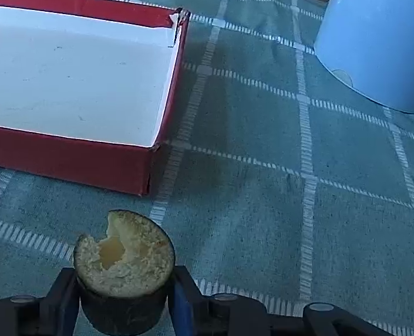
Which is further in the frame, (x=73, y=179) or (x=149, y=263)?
(x=73, y=179)

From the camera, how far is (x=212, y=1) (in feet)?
1.65

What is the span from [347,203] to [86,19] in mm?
262

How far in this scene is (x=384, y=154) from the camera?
0.34m

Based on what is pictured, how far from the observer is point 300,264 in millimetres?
239

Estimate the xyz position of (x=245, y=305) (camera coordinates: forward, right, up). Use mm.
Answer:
(96, 9, -31)

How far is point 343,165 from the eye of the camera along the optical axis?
31.6 centimetres

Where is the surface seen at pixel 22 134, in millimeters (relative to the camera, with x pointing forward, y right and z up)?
(213, -95, 18)

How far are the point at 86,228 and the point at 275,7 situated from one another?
399 mm

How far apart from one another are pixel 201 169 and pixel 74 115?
9.2 cm

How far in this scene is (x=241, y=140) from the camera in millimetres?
308

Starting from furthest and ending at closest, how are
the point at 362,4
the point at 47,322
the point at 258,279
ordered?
the point at 362,4 > the point at 258,279 > the point at 47,322

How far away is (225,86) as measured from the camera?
14.01 inches

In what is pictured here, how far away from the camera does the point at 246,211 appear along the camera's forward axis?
258 millimetres

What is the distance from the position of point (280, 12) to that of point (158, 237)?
0.44m

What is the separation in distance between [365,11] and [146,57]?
21.2cm

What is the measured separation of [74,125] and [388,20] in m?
0.29

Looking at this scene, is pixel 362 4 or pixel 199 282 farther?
pixel 362 4

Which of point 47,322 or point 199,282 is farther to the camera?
point 199,282

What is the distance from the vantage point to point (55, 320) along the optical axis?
9.0 centimetres

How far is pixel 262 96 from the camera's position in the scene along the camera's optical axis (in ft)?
1.18

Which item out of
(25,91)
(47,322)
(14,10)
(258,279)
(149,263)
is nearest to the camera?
(47,322)

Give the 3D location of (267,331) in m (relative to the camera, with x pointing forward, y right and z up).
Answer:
(0.082, 0.013, -0.032)
